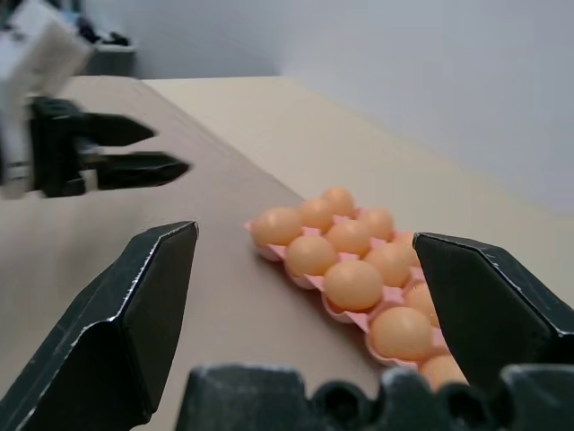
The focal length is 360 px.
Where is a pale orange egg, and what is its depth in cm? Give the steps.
Location: (309, 255)
Endpoints: (285, 256), (337, 256)
Size in the image = 337 - 285 = 52 px
Physical size: about 4.4 cm
Depth = focal length * physical size / size in the image = 360 * 4.4 / 52 = 30.5 cm
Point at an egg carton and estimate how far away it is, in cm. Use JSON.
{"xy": [393, 295], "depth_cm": 27.9}
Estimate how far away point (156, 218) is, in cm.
35.3
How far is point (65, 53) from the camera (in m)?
0.22
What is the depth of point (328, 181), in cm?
49.2
